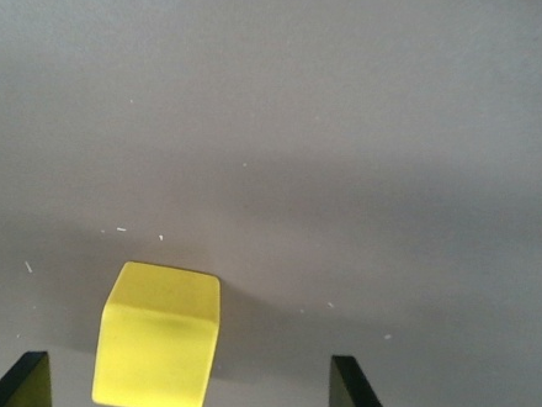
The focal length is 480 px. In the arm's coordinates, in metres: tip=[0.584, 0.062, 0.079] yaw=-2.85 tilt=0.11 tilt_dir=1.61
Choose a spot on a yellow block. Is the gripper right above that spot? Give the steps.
Yellow block: at (161, 313)
Where the gripper would land: (204, 297)
Offset right in the picture ≈ -0.017 m
Offset up in the picture ≈ -0.001 m
Picture right, in the arm's axes = (cos(yaw), sin(yaw)) = (cos(-2.85), sin(-2.85)) = (-0.958, -0.287)
Picture up, in the arm's axes = (-sin(yaw), cos(yaw)) = (0.287, -0.958)
Move = offset right × picture right + offset up × picture up = -0.017 × (-0.958, -0.287) + (-0.001) × (0.287, -0.958) = (0.016, 0.006) m
Goal = tip + move = (0.584, 0.062) + (0.016, 0.006) = (0.600, 0.068) m
Length of the move = √(0.016² + 0.006²) = 0.017 m
Lined up (within 0.02 m)? 0.017 < 0.02, so yes
